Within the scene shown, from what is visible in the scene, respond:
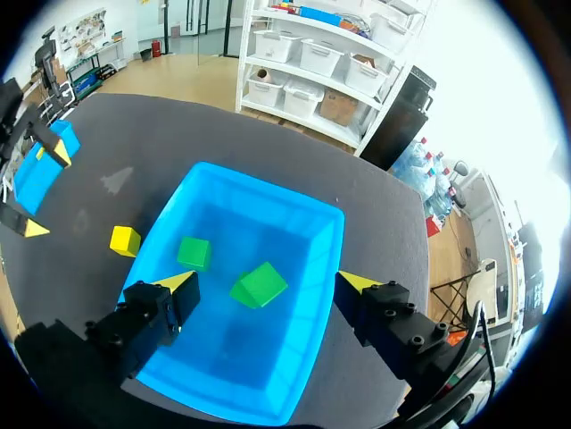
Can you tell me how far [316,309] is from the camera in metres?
0.145

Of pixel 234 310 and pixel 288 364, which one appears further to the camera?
pixel 234 310

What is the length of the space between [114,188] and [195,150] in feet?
0.526

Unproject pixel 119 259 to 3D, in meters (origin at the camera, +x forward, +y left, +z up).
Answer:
(0.182, 0.208, -0.068)

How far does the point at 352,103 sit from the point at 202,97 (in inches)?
56.08

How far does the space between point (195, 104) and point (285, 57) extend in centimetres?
104.8

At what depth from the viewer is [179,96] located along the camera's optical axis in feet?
5.063

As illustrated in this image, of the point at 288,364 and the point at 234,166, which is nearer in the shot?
the point at 288,364

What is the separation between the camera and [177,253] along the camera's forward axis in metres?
0.191

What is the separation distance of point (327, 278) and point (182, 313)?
12.2 centimetres

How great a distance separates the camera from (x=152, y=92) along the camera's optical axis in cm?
156.5

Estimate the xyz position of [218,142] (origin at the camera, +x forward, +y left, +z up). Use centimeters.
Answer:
(30.8, 9.9, 11.7)

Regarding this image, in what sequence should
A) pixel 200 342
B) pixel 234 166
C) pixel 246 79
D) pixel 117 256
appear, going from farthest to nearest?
pixel 246 79 > pixel 234 166 > pixel 117 256 > pixel 200 342

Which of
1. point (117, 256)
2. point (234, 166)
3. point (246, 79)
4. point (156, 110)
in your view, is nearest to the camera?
point (117, 256)

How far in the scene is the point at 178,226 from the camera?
191 millimetres

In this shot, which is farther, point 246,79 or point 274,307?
point 246,79

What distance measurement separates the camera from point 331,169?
31.8 centimetres

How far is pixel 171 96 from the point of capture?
154.1 centimetres

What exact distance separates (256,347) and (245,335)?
0.059 feet

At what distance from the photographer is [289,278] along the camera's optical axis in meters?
0.211

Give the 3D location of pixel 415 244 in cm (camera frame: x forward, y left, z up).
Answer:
(27.4, -26.1, -6.6)

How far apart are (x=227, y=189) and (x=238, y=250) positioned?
0.241ft

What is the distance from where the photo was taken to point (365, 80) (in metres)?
0.916
